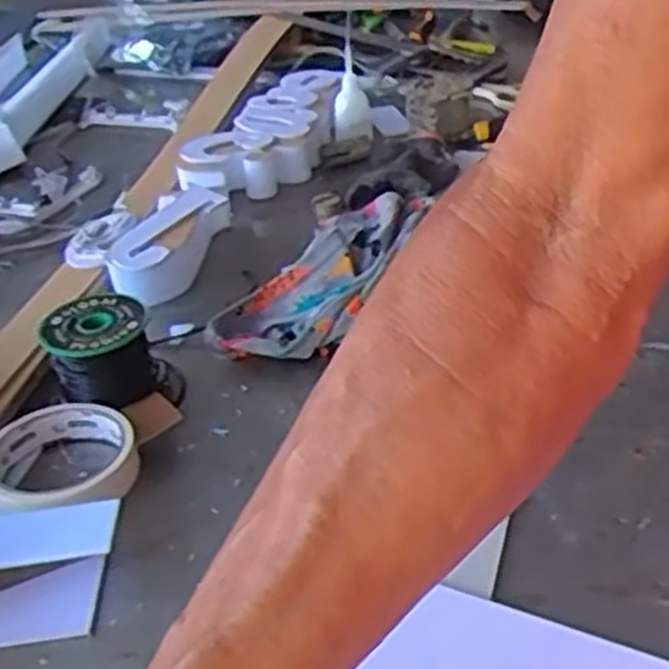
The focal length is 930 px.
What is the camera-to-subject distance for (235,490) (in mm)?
591

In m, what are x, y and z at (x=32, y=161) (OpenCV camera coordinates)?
(-0.320, -0.185, 1.033)

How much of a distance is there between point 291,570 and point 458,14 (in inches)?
48.10

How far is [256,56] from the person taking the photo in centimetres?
120.4

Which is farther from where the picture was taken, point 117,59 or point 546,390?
point 117,59

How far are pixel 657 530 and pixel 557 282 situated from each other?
0.294 metres

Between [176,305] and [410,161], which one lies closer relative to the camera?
[176,305]

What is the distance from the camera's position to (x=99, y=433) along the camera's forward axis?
64.0cm

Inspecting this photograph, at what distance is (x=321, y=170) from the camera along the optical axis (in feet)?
3.212

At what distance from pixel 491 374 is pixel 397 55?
0.986 m

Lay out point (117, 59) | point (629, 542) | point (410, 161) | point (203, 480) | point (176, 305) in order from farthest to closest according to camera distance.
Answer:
point (117, 59) → point (410, 161) → point (176, 305) → point (203, 480) → point (629, 542)

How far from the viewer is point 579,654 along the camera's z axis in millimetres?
452

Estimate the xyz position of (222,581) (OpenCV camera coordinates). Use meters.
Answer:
(-0.032, 0.072, 0.282)

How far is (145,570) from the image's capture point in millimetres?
543

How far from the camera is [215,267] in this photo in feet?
2.753

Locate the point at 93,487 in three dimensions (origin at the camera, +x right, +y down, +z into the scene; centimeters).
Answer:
(-14.0, 8.9, 57.2)

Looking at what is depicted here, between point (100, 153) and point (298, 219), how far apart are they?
0.292 meters

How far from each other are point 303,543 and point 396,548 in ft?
0.090

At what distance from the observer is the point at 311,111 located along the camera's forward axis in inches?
39.85

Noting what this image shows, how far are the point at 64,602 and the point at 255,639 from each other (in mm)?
299

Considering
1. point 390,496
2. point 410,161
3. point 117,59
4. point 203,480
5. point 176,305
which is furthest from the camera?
point 117,59

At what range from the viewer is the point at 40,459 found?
0.636 m

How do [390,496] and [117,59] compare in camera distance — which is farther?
[117,59]
